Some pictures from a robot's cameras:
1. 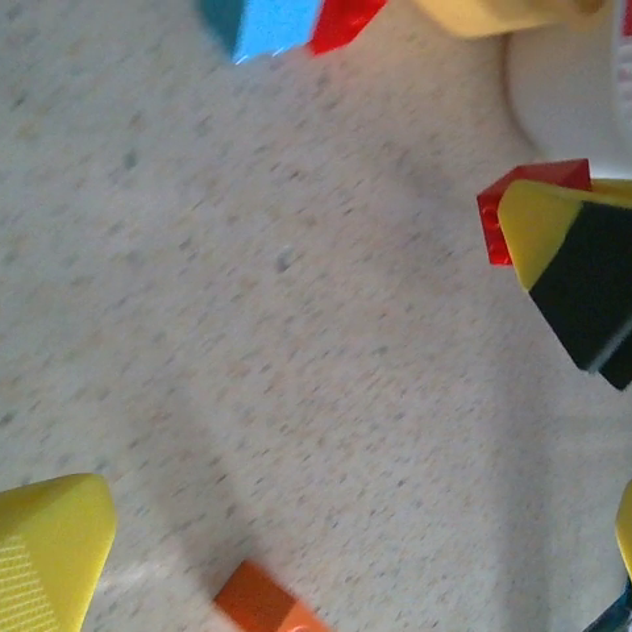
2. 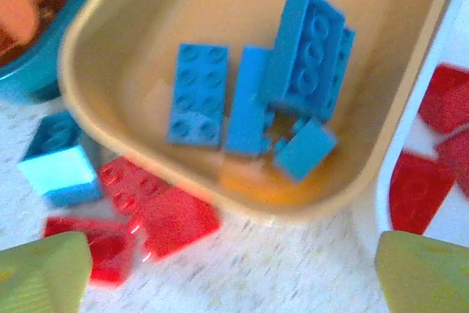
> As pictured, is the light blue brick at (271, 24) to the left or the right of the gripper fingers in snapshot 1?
left
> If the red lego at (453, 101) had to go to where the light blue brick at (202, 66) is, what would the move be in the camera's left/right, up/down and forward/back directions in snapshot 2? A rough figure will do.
left by 0.15 m; up by 0.02 m; forward by 0.01 m
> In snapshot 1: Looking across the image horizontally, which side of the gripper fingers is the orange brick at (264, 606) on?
left
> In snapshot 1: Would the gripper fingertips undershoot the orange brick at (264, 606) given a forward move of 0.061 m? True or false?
false
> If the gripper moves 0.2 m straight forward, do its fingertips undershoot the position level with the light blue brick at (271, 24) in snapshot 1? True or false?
false
